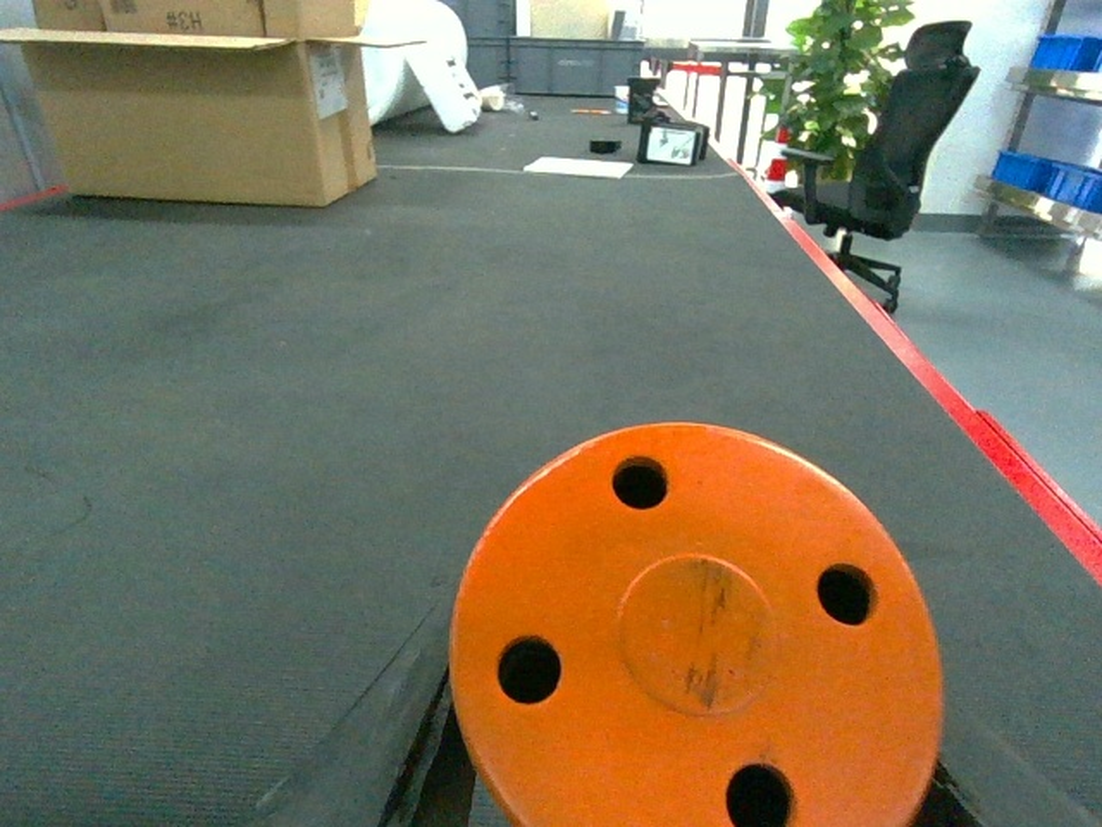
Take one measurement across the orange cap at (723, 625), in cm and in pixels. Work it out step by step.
Real size ≈ 4.6 cm
Edge pixels: (453, 625), (930, 625)
Size in pixels = 930 − 453 = 477 px
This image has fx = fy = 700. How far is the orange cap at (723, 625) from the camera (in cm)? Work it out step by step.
Distance = focal length × real size / size in pixels = 700 × 4.6 / 477 = 6.8 cm
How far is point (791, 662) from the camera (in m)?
0.065
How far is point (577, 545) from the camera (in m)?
0.068
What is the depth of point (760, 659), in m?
0.065
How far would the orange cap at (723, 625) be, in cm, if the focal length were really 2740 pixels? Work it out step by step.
Distance = focal length × real size / size in pixels = 2740 × 4.6 / 477 = 26.4 cm
